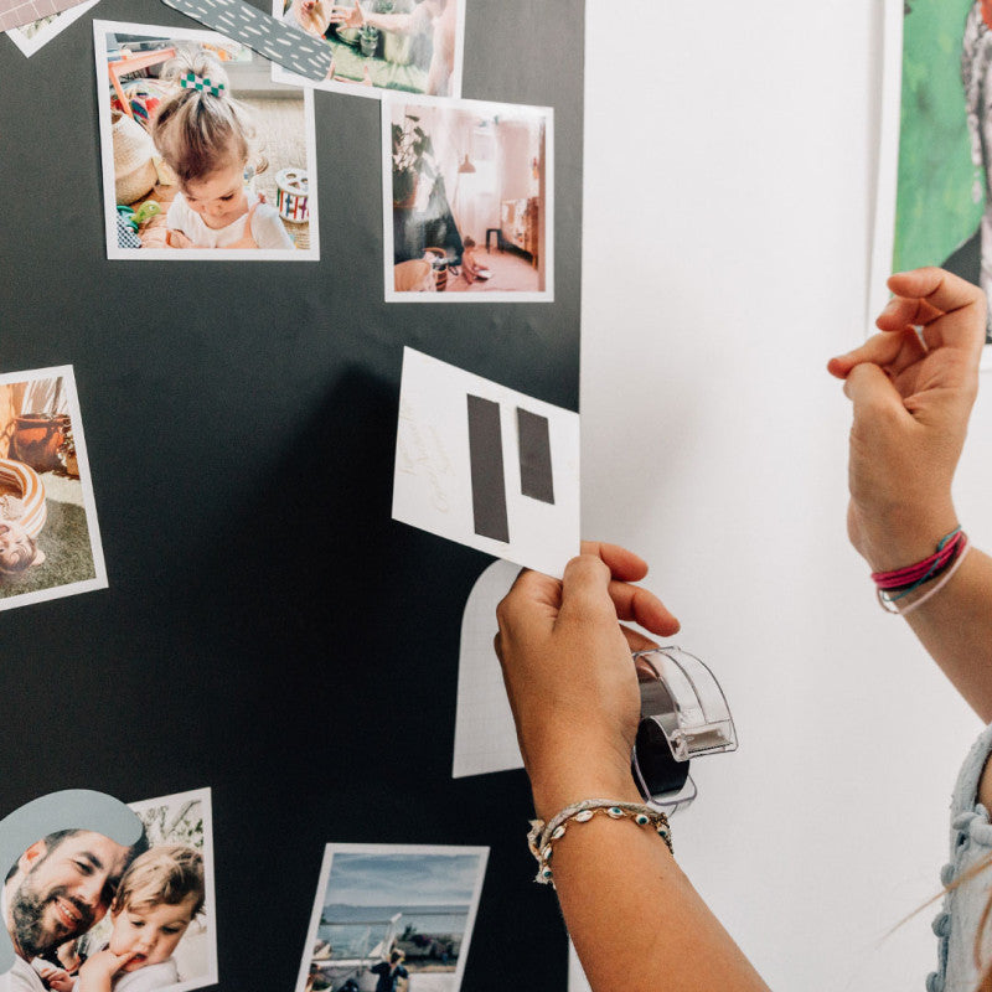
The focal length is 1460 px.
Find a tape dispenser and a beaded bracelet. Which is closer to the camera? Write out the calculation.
Tape dispenser: pixel (676, 724), depth ≈ 65.3 cm
Beaded bracelet: pixel (584, 815), depth ≈ 58.4 cm
Comparison: 58.4 < 65.3
Closer to the camera: beaded bracelet
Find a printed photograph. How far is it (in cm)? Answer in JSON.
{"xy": [202, 150], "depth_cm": 62.4}
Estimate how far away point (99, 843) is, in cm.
65.2
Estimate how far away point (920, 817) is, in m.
0.878
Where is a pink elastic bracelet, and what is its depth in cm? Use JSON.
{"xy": [924, 566], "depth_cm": 71.8}
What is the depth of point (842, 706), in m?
0.840
